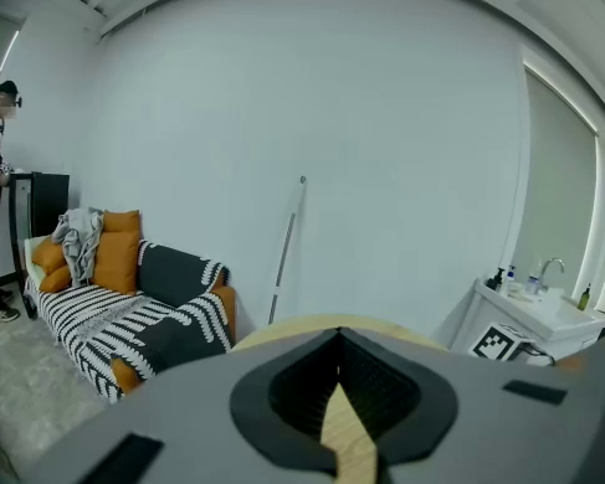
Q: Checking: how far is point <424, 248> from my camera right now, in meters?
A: About 0.770 meters.
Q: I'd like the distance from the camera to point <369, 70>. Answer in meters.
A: It's roughly 0.664 meters from the lens.
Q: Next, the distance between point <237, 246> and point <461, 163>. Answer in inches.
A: The distance is about 46.9 inches.
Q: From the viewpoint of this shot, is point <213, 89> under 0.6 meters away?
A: no
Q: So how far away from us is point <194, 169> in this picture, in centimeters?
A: Approximately 93.6 centimeters.
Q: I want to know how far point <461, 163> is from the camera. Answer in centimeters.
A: I'd estimate 65.3 centimeters.
